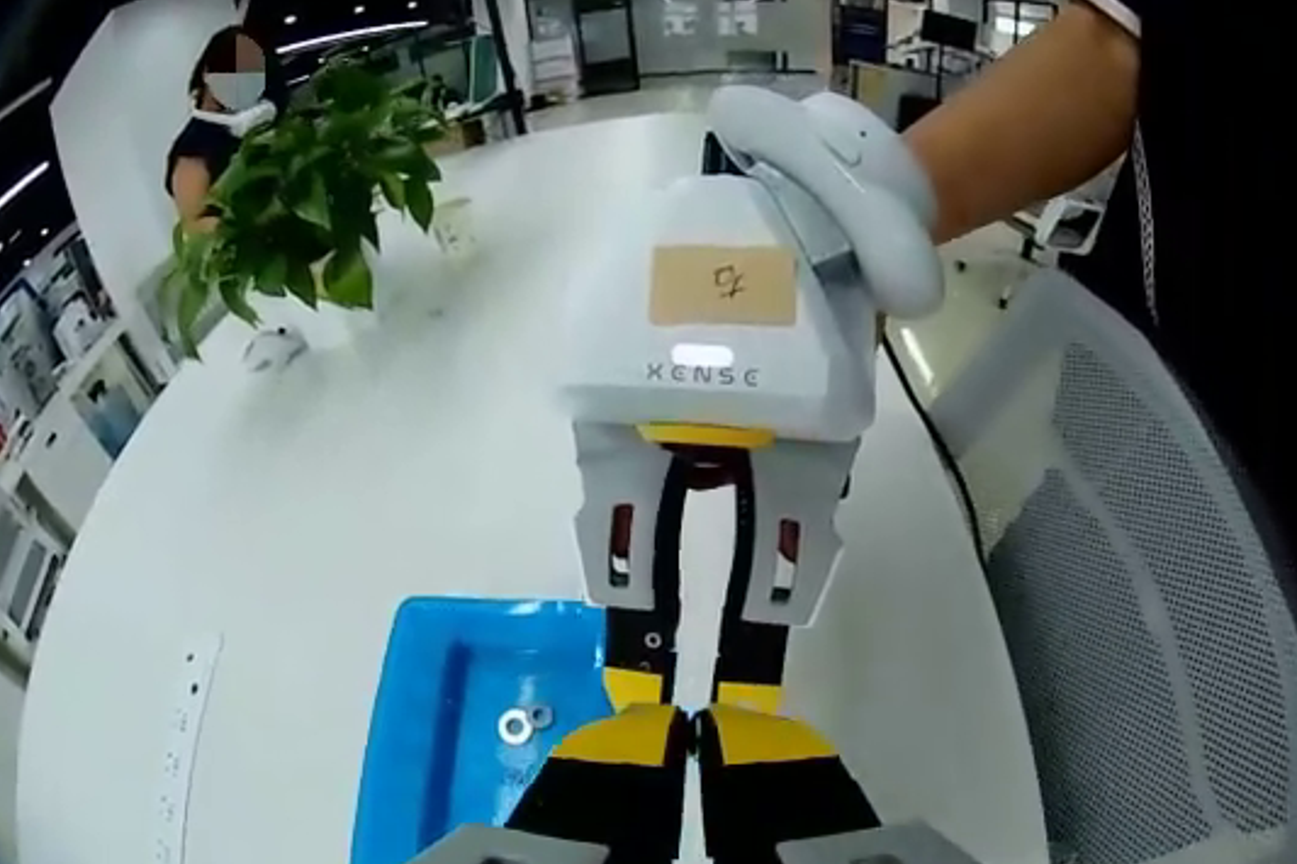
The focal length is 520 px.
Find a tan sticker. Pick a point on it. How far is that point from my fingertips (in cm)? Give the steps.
Where the fingertips would meet: pixel (704, 716), depth ~ 11.6 cm
Tan sticker: pixel (704, 283), depth ~ 8.8 cm
Forward = object depth - fingertip depth = 8.8 - 11.6 = -2.8 cm
Right of the fingertips ~ -0.1 cm
Down from the fingertips ~ -9.3 cm
Straight-line distance = sqrt(forward**2 + right**2 + down**2) = sqrt((-2.8)**2 + (-0.1)**2 + (-9.3)**2) = 9.7 cm
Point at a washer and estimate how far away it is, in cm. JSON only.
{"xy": [514, 726], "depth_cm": 24.2}
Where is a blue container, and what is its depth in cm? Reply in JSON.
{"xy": [470, 660], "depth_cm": 26.8}
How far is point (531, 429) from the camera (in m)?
0.40
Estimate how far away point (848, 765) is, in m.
0.22
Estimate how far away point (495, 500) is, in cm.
35.2
